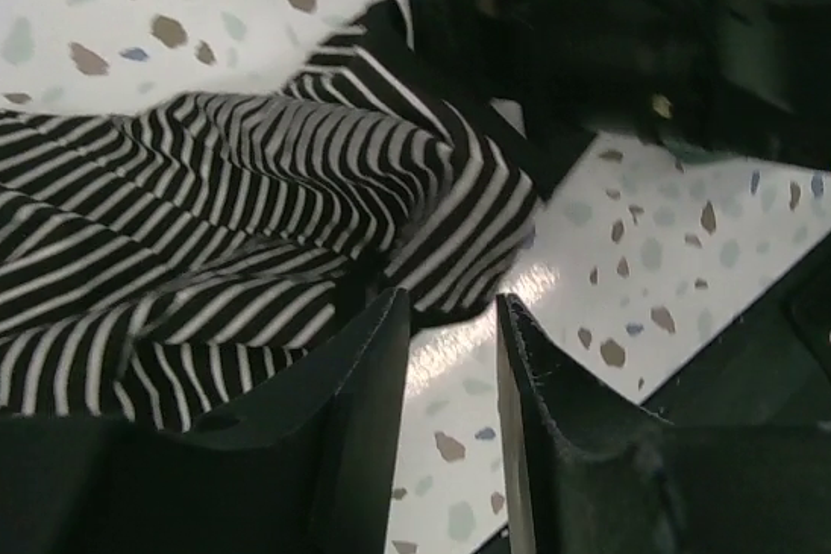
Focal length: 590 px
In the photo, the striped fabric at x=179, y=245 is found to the left of the gripper.
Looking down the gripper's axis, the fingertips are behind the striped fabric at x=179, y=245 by 9 cm.
